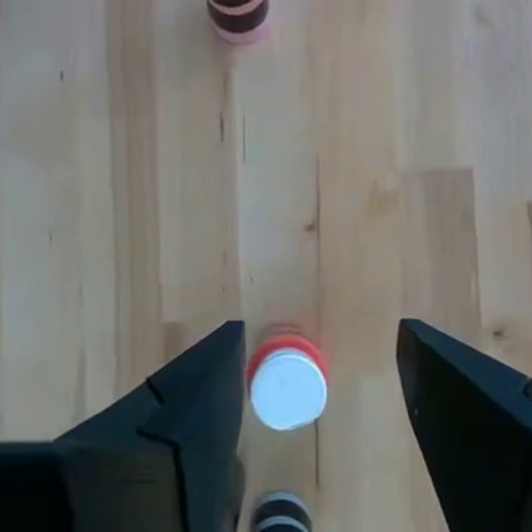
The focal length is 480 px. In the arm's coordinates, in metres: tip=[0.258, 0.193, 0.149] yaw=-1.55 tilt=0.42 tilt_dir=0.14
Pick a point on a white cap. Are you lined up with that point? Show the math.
White cap: at (287, 384)
Spot straight below the gripper: (322, 311)
Gap right in the image ≈ -0.014 m
Gap up in the image ≈ -0.021 m
Image right, in the arm's axes = (cos(yaw), sin(yaw)) = (cos(-1.55), sin(-1.55)) = (0.021, -1.000)
Image up, in the arm's axes = (-sin(yaw), cos(yaw)) = (1.000, 0.021)
Move = gap right · image right + gap up · image up = -0.014 · (0.021, -1.000) + (-0.021) · (1.000, 0.021) = (-0.021, 0.014) m
Goal = tip + move = (0.258, 0.193) + (-0.021, 0.014) = (0.237, 0.207) m
Distance to move = √((-0.021)² + 0.014²) = 0.025 m
Lined up (within 0.02 m)? 0.025 ≥ 0.02, so no
